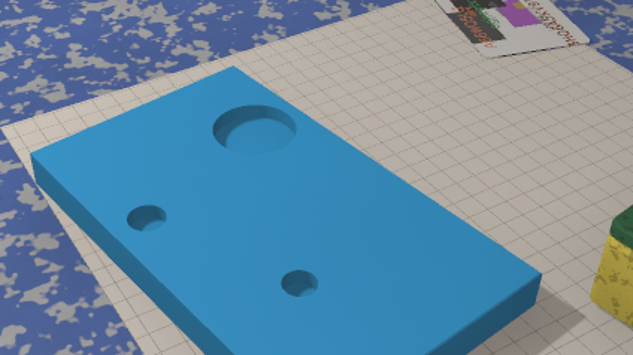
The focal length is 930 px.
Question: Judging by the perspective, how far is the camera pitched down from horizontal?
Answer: Roughly 39 deg.

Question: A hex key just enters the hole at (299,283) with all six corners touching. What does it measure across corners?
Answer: Roughly 1.2 centimetres.

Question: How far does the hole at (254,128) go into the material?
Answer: Roughly 0.6 centimetres.

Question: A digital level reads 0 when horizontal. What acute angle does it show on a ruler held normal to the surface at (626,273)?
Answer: Roughly 0 deg.

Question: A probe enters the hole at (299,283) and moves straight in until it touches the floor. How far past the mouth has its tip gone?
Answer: Roughly 0.6 centimetres.

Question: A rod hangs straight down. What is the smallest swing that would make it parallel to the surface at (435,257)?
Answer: Roughly 90 deg.

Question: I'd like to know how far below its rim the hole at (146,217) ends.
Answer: Roughly 0.6 centimetres.

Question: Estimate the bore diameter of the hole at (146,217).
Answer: Roughly 1.4 centimetres.

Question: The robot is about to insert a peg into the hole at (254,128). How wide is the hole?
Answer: Roughly 3.2 centimetres.

